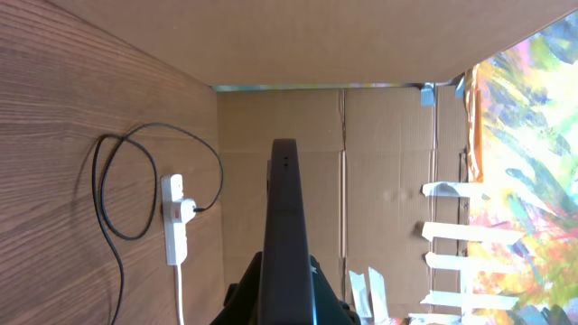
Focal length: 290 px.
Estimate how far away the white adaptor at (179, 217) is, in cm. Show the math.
Real size ≈ 20.7 cm
Endpoints: (176, 174), (183, 260)
Size in pixels = √((183 − 176)² + (260 − 174)²) = 86 px
Depth = focal length × real size / size in pixels = 290 × 20.7 / 86 = 69.8 cm
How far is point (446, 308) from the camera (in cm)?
102.0
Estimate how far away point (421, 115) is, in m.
0.972
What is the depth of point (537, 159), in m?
0.952
